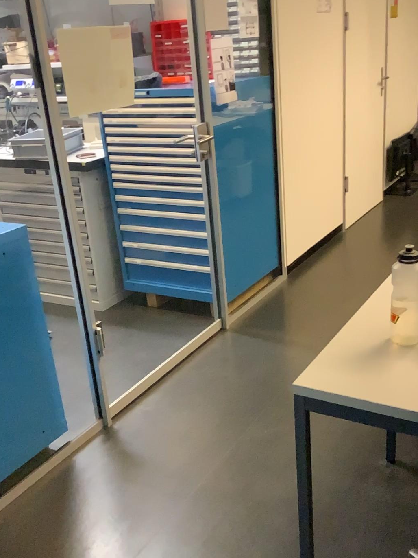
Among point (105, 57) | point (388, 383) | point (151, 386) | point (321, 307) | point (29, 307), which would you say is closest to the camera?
point (388, 383)

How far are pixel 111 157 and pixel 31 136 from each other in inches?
20.6

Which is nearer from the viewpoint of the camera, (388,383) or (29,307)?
(388,383)

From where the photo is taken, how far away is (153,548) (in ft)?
6.66

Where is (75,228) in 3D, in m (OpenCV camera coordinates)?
(-0.78, -0.29, 3.80)

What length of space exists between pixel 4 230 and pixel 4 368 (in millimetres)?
478

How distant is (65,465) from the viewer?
8.16 feet

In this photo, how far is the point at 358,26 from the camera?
16.1 ft

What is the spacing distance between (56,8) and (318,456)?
2.97 metres

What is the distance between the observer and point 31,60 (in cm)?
219

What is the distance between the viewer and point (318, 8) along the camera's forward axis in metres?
4.19

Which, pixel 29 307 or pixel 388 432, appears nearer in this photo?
pixel 388 432

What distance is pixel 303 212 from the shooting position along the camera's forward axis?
431 centimetres

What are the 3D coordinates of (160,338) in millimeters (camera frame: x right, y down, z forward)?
(-263, 318, 3504)

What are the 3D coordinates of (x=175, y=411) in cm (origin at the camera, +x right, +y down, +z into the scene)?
(-15, 57, 281)

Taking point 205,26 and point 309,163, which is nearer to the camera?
point 205,26

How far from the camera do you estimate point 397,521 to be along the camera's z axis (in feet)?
6.64

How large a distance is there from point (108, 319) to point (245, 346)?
3.00 ft

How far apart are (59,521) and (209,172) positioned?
5.90ft

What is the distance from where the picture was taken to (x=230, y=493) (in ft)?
7.38

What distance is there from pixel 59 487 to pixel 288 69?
8.86 feet

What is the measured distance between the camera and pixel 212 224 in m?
3.38

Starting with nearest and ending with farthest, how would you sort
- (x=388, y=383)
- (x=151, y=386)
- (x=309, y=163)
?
(x=388, y=383) < (x=151, y=386) < (x=309, y=163)
